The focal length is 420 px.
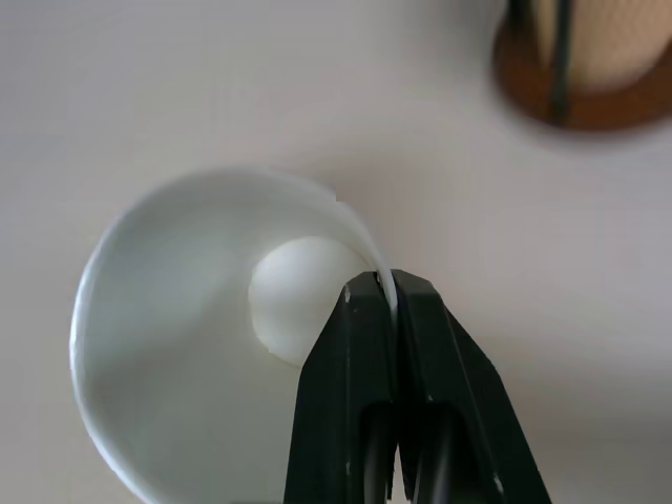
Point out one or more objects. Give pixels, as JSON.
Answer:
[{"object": "cup holder", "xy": [588, 79]}]

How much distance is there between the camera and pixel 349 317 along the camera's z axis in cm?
7.2

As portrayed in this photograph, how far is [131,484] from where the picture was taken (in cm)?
7.4

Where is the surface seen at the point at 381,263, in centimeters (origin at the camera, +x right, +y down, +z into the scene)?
(1.0, 0.2, 8.7)

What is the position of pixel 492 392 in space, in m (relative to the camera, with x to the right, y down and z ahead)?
(0.024, 0.021, 0.062)

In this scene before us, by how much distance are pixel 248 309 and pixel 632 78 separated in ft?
0.687

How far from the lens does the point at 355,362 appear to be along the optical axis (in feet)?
0.209

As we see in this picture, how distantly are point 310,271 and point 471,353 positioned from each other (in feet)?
0.241

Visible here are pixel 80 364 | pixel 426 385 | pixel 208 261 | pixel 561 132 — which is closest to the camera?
pixel 426 385

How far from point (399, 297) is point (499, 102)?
19.6cm

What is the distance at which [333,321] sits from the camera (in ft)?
0.239

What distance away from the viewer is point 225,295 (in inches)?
5.22

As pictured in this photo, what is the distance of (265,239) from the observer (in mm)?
129

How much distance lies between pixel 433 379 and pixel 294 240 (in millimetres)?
79

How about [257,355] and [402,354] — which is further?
[257,355]

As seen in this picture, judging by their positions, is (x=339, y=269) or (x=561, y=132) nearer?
(x=339, y=269)

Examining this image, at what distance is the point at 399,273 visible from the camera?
0.085 m

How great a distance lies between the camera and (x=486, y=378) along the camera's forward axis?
6.3cm
